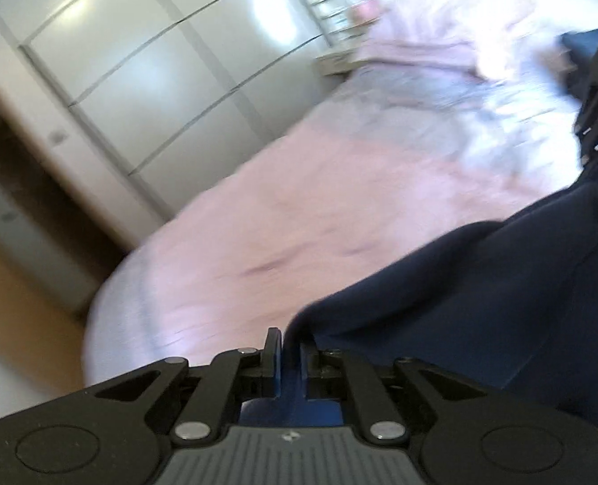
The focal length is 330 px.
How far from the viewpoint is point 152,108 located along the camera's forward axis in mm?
1810

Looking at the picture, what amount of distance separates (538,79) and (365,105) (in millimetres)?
633

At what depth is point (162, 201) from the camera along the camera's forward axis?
2035 mm

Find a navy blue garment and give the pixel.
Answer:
(497,309)

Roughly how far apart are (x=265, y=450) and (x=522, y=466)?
0.05 meters

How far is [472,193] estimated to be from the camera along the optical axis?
599mm

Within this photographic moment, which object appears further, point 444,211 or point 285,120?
point 285,120

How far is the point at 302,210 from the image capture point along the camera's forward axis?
0.87 metres

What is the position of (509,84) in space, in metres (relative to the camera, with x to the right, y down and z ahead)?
(0.623, -0.478, 0.755)

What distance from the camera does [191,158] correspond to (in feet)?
6.71

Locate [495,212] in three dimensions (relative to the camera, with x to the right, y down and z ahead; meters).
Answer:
(0.358, -0.058, 0.527)

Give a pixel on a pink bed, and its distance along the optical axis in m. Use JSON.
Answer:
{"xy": [319, 202], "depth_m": 0.856}

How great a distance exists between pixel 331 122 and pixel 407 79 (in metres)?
0.34

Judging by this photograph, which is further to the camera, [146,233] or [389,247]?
[146,233]

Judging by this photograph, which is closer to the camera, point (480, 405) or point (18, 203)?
point (480, 405)

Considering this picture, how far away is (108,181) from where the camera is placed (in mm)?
1799

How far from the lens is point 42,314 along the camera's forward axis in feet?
5.62

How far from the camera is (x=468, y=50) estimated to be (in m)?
0.80

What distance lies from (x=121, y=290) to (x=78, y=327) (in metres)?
1.49
